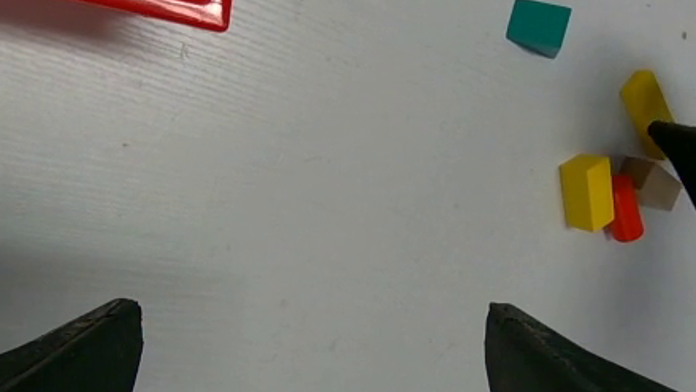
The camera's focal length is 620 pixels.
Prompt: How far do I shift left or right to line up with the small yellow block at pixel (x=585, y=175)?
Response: Right by 182 mm

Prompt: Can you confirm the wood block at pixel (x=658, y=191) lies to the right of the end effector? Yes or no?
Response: Yes

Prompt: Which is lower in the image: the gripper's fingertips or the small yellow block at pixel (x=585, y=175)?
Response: The gripper's fingertips

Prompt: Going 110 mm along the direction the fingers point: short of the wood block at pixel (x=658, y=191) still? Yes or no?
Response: Yes

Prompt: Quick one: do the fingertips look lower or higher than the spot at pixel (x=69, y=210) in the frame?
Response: Lower

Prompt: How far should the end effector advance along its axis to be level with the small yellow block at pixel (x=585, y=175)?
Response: 234 mm

